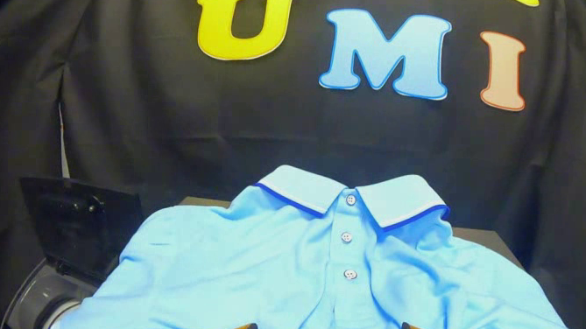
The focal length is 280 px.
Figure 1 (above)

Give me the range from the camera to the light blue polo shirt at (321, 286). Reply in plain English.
Roughly 6 inches from the viewpoint.
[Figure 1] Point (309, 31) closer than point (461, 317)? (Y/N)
N
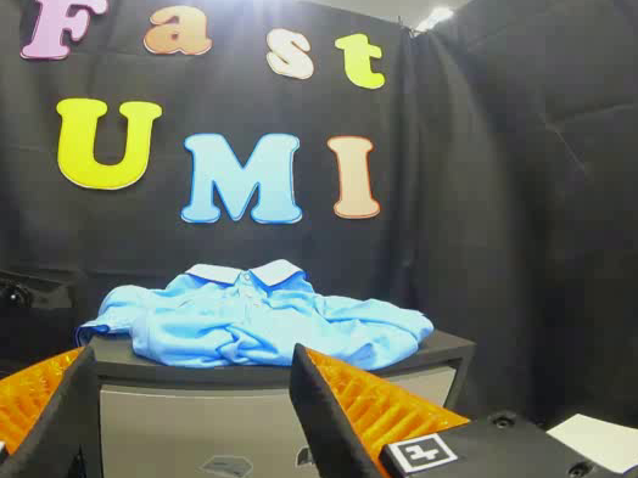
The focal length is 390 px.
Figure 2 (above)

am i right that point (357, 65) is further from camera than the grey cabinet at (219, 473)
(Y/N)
Y
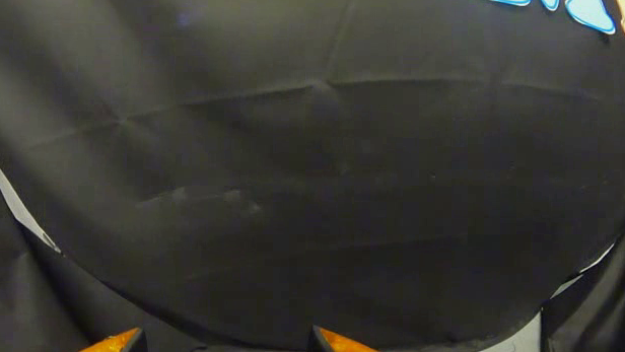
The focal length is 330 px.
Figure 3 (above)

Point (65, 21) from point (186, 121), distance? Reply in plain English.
They're about 11 inches apart.
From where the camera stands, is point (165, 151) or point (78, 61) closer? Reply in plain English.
point (78, 61)
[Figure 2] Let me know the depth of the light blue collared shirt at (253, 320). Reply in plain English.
Depth: 13 inches.
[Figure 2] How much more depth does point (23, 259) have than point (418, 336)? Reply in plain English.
I'd say 20 inches.
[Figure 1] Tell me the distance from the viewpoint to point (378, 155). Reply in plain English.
I'd estimate 30 inches.
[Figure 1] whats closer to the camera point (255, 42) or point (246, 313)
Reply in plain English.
It looks like point (246, 313) is nearer.
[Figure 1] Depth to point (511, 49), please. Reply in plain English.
About 23 inches from the camera.
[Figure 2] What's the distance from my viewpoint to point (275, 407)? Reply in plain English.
12 inches.
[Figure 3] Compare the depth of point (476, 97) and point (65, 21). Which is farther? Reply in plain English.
It would be point (476, 97).
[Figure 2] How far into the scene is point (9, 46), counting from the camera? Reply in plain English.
Roughly 30 inches from the viewpoint.
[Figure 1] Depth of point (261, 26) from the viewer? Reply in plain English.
Point (261, 26) sits about 29 inches away.
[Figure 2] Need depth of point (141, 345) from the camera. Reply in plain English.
Approximately 10 inches.
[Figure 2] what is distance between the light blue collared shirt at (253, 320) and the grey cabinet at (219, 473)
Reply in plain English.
Just about 7 inches.
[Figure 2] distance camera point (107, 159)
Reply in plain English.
Depth: 38 inches.
